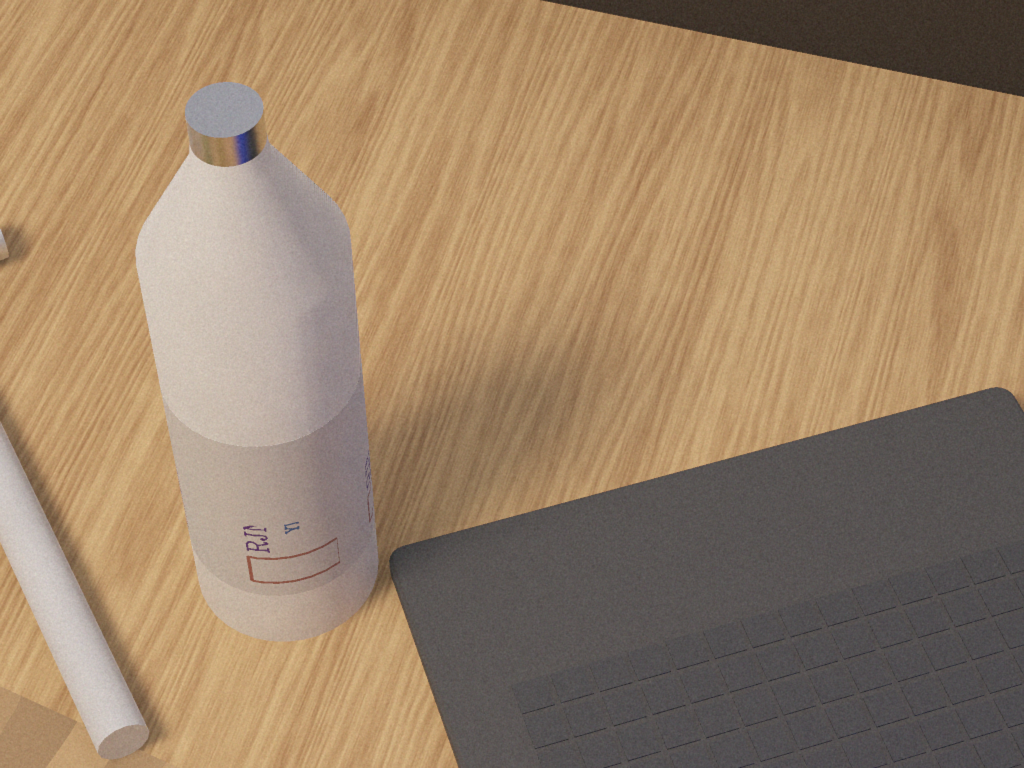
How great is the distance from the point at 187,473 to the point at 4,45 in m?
0.44

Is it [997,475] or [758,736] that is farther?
[997,475]

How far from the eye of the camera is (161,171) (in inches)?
50.61

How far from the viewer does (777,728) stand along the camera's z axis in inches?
41.30

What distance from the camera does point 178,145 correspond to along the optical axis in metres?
1.30

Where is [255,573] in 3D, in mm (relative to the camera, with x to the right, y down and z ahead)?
(-117, 87, 1049)

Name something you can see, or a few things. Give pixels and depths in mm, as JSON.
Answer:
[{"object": "bottle", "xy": [261, 376], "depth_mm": 936}]

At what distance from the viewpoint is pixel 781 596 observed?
43.10 inches

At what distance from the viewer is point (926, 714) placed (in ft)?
3.46

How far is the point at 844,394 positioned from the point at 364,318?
255 mm

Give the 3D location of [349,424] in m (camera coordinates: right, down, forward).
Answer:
(-0.071, 0.018, 0.998)

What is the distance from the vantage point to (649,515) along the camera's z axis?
3.688 feet

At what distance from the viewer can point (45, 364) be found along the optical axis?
1.20 meters

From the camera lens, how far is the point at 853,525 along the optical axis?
1.12 meters

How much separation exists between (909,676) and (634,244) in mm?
305

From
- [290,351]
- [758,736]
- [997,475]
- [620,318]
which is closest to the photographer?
[290,351]

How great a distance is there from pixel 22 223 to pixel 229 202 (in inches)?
15.92
